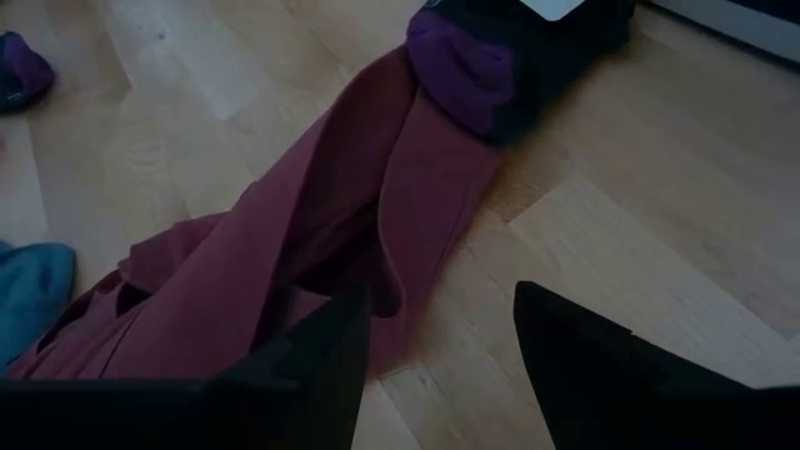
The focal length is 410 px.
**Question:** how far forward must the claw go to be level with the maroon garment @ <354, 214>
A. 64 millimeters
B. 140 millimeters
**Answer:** A.

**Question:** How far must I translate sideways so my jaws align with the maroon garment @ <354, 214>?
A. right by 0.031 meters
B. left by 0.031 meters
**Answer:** B.

